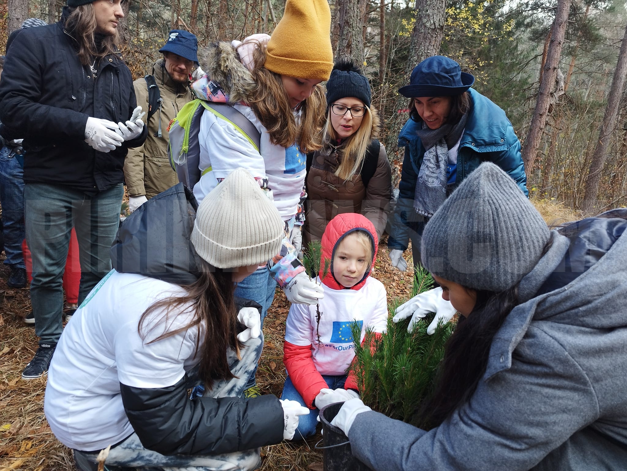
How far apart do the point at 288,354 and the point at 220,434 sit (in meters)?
0.89

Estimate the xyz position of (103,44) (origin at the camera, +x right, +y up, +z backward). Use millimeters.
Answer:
(-1254, 1139, -2652)

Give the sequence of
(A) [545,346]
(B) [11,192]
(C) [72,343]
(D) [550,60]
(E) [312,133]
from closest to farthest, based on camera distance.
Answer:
(A) [545,346] → (C) [72,343] → (E) [312,133] → (B) [11,192] → (D) [550,60]

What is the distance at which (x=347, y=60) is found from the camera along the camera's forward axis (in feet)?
10.7

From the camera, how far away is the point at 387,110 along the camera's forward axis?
29.3 ft

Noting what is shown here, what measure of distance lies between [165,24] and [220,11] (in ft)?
7.95

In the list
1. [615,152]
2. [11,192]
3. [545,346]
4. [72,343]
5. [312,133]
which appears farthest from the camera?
[615,152]

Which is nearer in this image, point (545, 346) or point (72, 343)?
point (545, 346)

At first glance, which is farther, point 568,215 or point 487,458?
point 568,215

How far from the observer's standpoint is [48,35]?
246 centimetres

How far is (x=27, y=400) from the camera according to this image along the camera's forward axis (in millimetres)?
2549

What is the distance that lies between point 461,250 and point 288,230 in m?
1.34

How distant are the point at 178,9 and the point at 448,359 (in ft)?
31.4

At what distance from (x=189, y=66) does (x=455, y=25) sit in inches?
420

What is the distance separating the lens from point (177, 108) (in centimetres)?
419

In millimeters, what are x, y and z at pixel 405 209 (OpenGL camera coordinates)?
(665, 185, -3203)

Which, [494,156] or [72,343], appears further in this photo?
[494,156]

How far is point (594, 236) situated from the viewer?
4.06ft

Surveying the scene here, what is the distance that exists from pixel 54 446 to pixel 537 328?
2.33 meters

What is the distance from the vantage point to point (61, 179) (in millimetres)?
2588

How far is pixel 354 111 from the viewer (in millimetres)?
3039

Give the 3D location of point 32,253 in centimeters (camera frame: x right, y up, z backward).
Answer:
(-166, -10, -262)

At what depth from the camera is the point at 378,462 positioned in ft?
4.53
